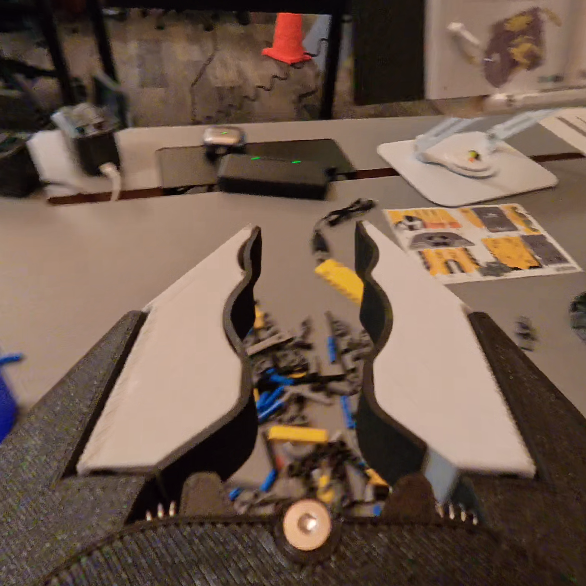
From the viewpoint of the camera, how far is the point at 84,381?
3.15 inches

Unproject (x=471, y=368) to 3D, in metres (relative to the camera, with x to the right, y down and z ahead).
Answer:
(0.036, 0.015, 0.079)

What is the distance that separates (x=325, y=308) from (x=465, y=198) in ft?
0.889

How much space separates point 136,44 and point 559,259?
3.440 m

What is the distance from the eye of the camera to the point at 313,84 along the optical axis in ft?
8.769

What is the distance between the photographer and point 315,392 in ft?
1.008

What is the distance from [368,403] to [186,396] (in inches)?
1.32

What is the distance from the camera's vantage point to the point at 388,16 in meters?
0.321

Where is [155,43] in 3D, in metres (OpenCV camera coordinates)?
(-1.038, -1.904, 3.026)

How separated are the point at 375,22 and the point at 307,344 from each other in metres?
0.275

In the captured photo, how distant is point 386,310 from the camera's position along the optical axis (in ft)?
0.312

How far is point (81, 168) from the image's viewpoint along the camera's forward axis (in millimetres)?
479

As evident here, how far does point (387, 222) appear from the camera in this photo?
0.461m

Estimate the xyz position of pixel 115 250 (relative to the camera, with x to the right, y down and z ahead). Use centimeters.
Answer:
(-17.2, -4.3, 40.2)

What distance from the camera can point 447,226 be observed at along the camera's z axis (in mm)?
464

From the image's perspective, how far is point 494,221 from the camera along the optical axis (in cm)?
47.7
